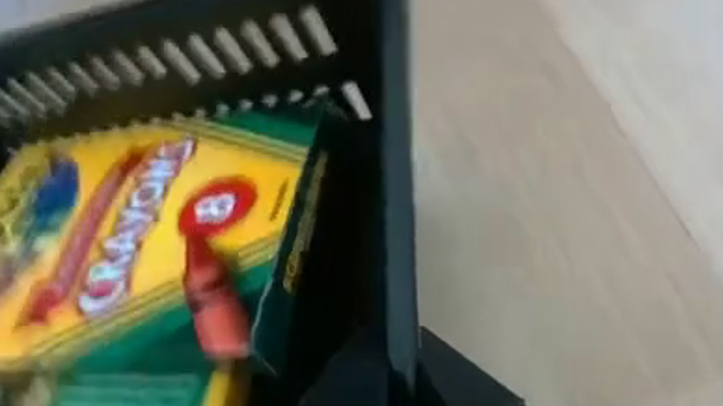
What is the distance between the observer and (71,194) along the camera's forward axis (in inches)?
5.76

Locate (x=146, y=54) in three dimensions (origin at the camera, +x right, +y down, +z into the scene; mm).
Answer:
(-49, -34, 139)

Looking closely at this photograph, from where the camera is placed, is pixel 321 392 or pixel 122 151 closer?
pixel 321 392

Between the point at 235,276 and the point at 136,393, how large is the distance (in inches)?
1.16

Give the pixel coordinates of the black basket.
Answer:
[373,151]

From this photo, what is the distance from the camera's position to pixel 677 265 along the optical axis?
0.15m

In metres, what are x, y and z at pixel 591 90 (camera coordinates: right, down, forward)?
(0.064, -0.031, 0.175)

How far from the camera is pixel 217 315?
0.11 meters

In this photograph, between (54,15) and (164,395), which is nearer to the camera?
(164,395)

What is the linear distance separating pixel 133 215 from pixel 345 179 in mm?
48

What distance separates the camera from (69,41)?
0.456 feet

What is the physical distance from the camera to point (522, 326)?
155 mm

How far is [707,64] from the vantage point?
0.17 metres

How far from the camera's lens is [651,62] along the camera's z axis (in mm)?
173

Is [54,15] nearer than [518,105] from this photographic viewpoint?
No

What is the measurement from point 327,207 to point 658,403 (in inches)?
3.52

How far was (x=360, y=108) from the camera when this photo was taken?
0.464ft

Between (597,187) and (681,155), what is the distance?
22 mm
